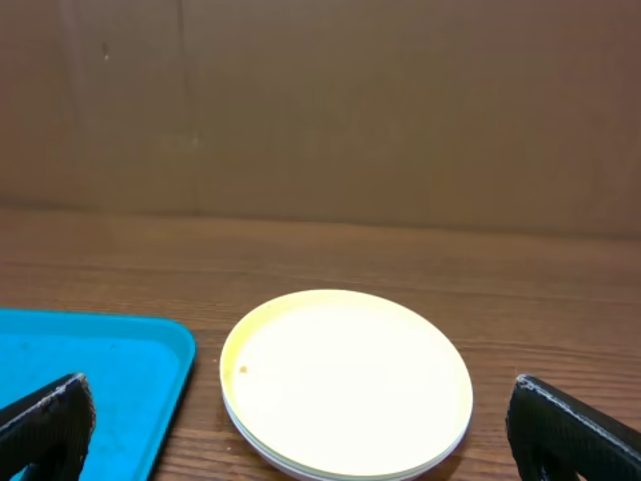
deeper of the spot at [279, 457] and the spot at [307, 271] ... The spot at [307, 271]
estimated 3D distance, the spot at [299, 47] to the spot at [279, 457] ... 0.444 m
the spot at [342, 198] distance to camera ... 0.605 m
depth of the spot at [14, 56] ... 0.537 m
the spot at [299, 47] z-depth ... 0.515 m
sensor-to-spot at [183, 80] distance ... 0.542 m
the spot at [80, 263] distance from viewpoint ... 0.494 m
